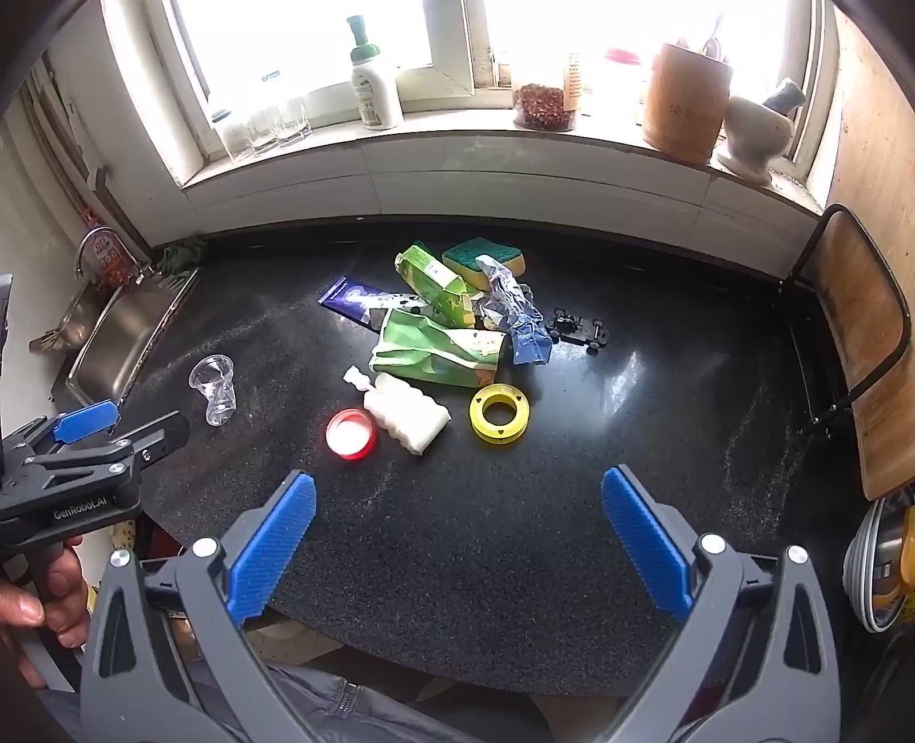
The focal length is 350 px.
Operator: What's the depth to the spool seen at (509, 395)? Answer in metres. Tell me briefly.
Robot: The spool seen at (509, 395) sits 0.34 metres from the camera.
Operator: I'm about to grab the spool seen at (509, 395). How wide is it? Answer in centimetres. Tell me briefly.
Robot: To fit around the spool seen at (509, 395), the fingers should spread 6 centimetres.
